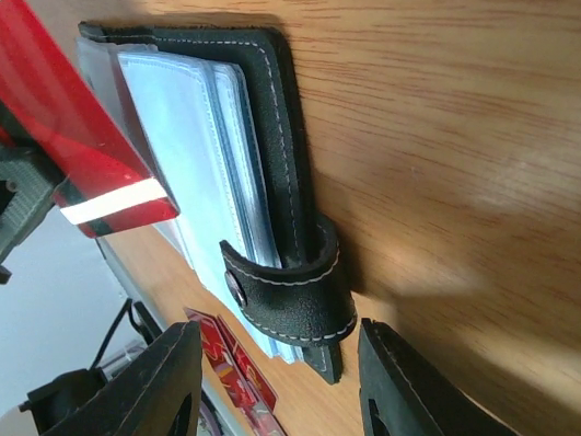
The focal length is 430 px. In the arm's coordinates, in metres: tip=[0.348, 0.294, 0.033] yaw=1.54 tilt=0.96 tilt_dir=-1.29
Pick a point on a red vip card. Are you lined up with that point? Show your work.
Red vip card: pixel (3, 64)
Spot straight below the gripper: (284, 341)
Error right in the image ≈ -0.115 m
Error up in the image ≈ 0.031 m
Image right, in the arm's axes = (cos(yaw), sin(yaw)) = (cos(1.54), sin(1.54)) = (0.031, 1.000)
Image up, in the arm's axes = (-sin(yaw), cos(yaw)) = (-1.000, 0.031)
Move = error right · image right + error up · image up = -0.115 · (0.031, 1.000) + 0.031 · (-1.000, 0.031) = (-0.035, -0.114) m
Goal = tip + move = (0.348, 0.294) + (-0.035, -0.114) = (0.313, 0.180) m
Distance to move = √((-0.035)² + (-0.114)²) = 0.119 m
Lined up (within 0.02 m)? 0.119 ≥ 0.02, so no
